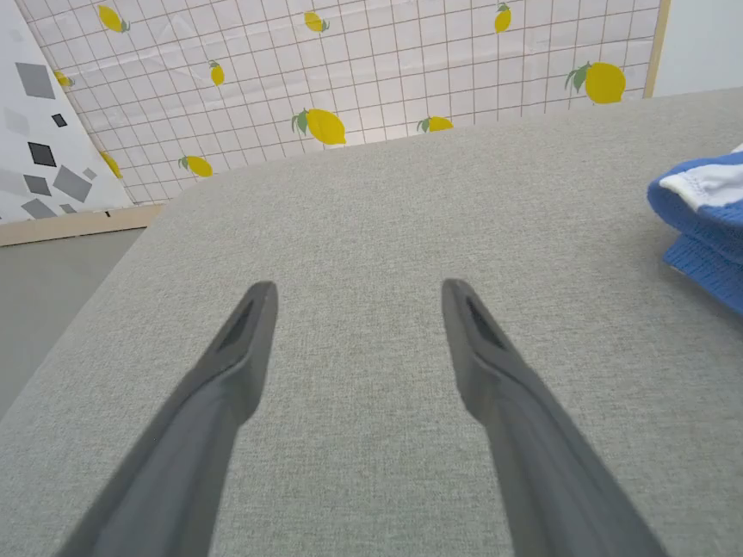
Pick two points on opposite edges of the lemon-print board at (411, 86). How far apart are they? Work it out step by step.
Actual size ≈ 125.9 cm
Edges: (61, 86), (646, 86)
Size in pixels = 646 − 61 = 585 px
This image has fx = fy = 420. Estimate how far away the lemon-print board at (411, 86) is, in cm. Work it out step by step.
Distance = focal length × actual size / size in pixels = 420 × 125.9 / 585 = 90.4 cm
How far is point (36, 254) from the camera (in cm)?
123.4
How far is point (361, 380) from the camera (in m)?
0.219
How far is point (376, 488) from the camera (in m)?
0.180
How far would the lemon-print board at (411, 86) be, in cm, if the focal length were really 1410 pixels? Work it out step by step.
Distance = focal length × actual size / size in pixels = 1410 × 125.9 / 585 = 303.5 cm
